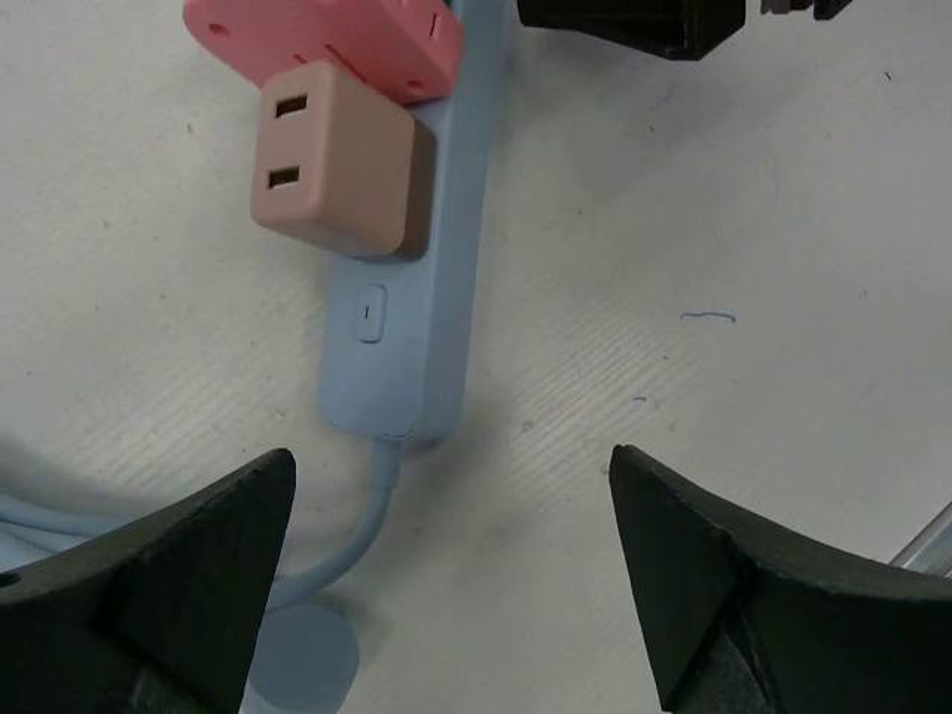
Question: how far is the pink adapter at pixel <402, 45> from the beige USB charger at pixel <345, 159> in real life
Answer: ~3.5 cm

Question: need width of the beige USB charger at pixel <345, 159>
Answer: ~4.9 cm

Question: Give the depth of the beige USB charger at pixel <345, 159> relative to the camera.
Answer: ~14.3 cm

